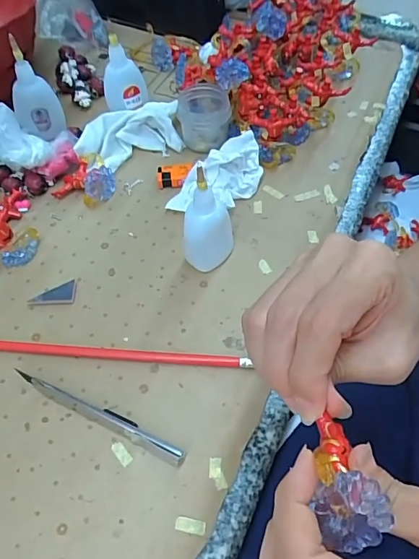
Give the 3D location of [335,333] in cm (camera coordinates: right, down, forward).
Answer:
(5.0, 2.1, 17.8)

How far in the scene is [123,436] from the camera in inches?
12.24

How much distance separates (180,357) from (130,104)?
0.300 metres

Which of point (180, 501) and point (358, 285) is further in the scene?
point (180, 501)

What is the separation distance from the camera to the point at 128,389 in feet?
1.080

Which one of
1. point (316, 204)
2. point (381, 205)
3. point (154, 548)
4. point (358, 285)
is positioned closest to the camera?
point (358, 285)

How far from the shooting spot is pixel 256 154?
0.424 metres

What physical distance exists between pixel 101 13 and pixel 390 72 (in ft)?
1.313

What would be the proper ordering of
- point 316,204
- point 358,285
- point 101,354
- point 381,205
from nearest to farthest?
point 358,285, point 101,354, point 316,204, point 381,205

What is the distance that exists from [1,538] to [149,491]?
0.312 ft

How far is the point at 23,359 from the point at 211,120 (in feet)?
0.925

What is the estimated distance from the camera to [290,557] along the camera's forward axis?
14.4 centimetres

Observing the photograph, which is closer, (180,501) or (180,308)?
(180,501)

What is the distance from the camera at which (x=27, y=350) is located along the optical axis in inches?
13.67

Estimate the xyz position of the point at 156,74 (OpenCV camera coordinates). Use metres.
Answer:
(-0.067, -0.260, 0.567)

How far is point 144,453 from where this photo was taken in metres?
0.304

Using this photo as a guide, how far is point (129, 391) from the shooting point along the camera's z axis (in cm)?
32.8

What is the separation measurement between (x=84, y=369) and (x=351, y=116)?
1.258 feet

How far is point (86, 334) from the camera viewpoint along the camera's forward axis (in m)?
0.355

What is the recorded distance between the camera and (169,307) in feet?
1.200

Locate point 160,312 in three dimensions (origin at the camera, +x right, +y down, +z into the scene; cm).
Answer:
(-4.0, 2.7, 36.2)

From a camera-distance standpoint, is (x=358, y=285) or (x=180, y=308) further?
(x=180, y=308)

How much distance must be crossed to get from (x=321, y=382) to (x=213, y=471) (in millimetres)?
152
